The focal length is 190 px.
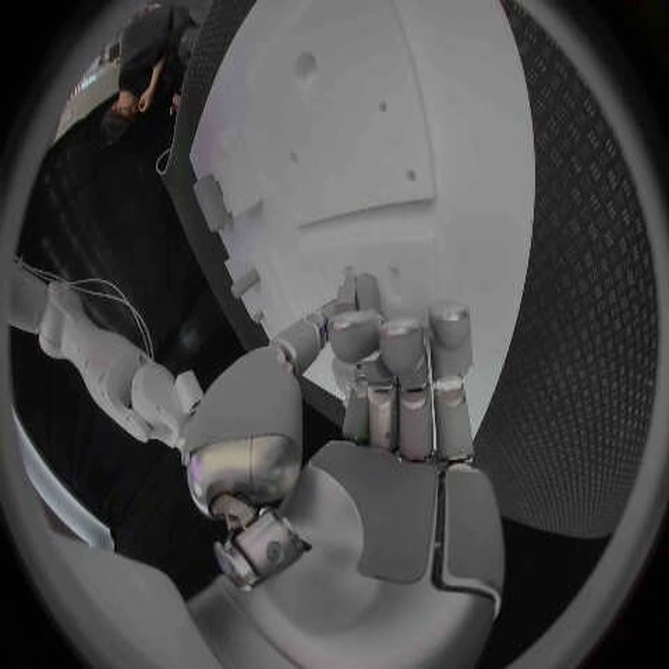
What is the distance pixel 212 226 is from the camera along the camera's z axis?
198 mm

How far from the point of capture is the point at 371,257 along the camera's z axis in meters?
0.120

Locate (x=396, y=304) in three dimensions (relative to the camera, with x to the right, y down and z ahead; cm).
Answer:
(4.1, -1.7, 12.7)

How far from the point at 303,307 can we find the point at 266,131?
0.493ft

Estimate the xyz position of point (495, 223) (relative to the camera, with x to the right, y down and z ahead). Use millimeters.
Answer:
(79, -45, 68)

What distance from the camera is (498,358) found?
102 mm

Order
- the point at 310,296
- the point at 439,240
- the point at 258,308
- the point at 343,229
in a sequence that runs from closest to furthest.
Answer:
1. the point at 439,240
2. the point at 343,229
3. the point at 310,296
4. the point at 258,308

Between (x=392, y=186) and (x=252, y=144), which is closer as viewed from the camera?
(x=392, y=186)

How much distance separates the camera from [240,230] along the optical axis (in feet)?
0.717

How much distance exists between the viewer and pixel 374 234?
116 mm

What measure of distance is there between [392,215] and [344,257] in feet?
0.144

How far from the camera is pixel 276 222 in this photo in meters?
0.165

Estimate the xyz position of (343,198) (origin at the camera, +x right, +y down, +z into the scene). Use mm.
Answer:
(4, -69, 108)

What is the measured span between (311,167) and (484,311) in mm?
134

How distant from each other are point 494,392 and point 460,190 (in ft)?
0.406

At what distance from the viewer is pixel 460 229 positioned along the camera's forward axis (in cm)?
8.2

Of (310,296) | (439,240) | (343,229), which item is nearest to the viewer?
(439,240)

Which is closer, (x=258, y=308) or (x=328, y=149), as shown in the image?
(x=328, y=149)

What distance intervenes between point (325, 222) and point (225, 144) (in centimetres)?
11.6

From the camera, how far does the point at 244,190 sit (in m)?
0.145

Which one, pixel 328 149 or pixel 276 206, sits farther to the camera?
pixel 276 206

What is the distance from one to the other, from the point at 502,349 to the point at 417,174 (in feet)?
0.335

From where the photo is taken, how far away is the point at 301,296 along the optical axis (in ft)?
0.680
